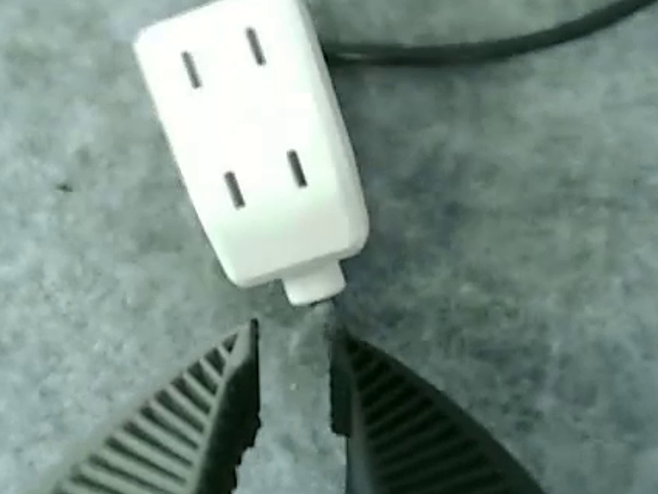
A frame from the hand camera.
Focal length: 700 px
Guess how far the surface at (209, 332) is from the lens.
(1) 9.3 cm
(2) 3.7 cm
(3) 14.7 cm
(4) 5.9 cm
=> 3
i need the depth for the outlet block at pixel (256, 133)
(1) 12.3 cm
(2) 5.8 cm
(3) 8.4 cm
=> 1
How far apart, point to point, are the surface at (403, 186) and the outlet block at pixel (256, 133)?
(1) 3.6 cm
(2) 2.4 cm
=> 1
